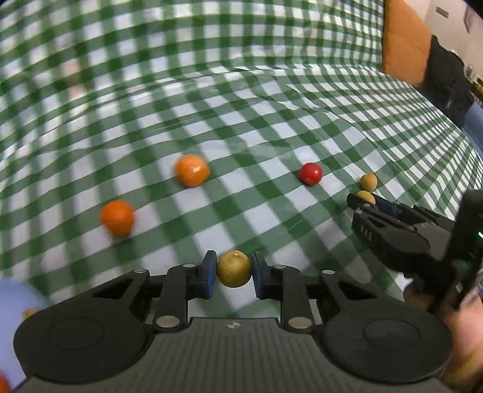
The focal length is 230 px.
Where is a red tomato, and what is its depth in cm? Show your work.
Location: (311, 174)
Edges: (303, 183), (318, 164)
Span in pixels = sqrt((318 - 303)^2 + (183 - 164)^2) = 24 px
Real span ≈ 3.1 cm
Depth = focal length * real span / span in pixels = 230 * 3.1 / 24 = 29.7 cm
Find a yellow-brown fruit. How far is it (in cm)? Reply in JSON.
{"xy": [234, 268], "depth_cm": 12.5}
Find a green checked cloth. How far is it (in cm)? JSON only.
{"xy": [272, 127], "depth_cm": 33.4}
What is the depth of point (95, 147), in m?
0.278
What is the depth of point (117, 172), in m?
0.257
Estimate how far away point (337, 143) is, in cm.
33.4
